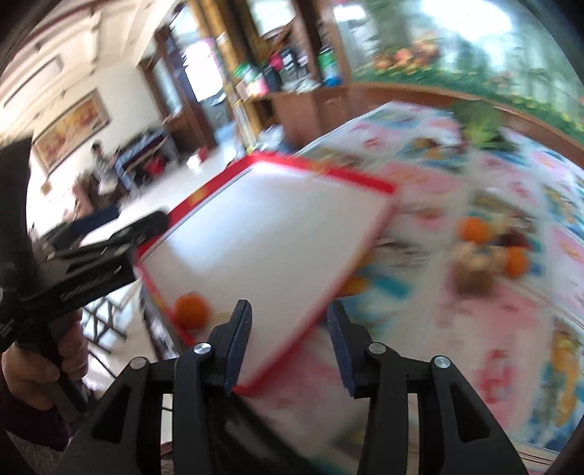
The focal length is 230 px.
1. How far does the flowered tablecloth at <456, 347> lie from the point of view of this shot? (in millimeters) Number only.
121
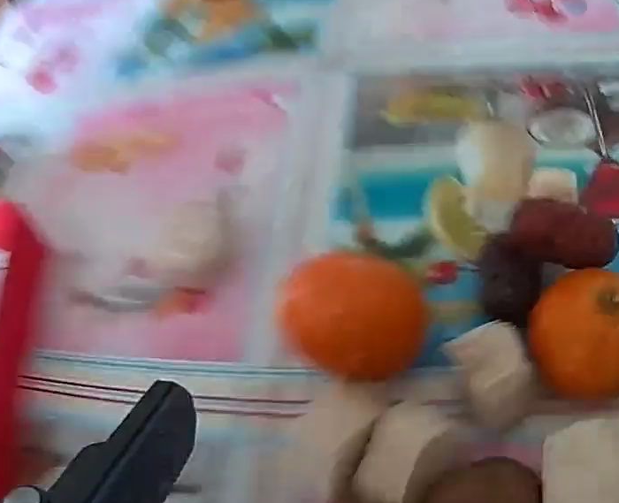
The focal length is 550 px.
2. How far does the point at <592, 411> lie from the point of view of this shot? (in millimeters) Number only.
116
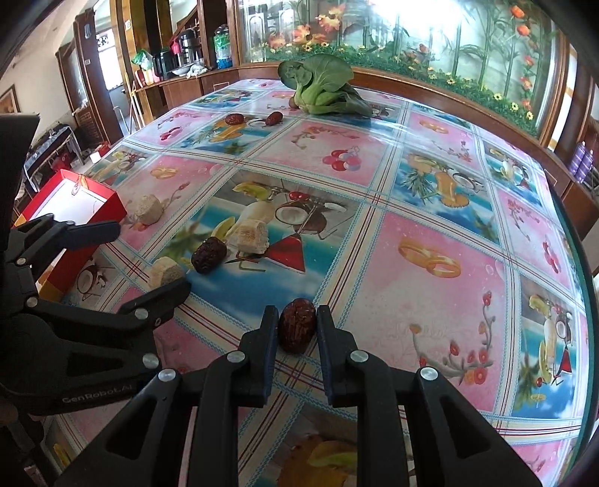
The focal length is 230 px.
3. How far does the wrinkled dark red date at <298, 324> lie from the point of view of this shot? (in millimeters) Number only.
114
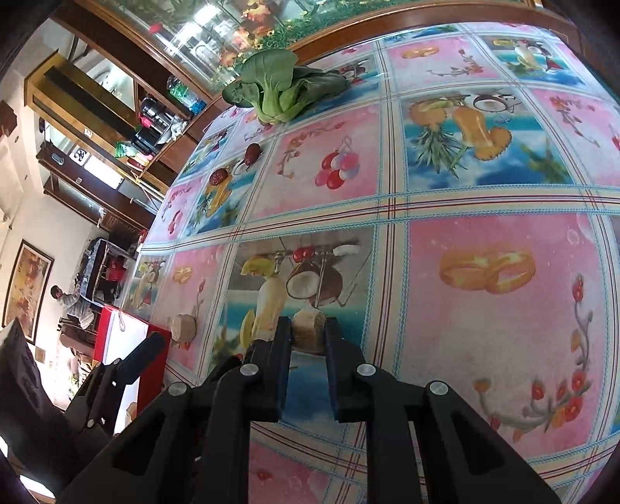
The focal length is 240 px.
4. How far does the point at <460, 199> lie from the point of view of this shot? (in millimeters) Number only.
113
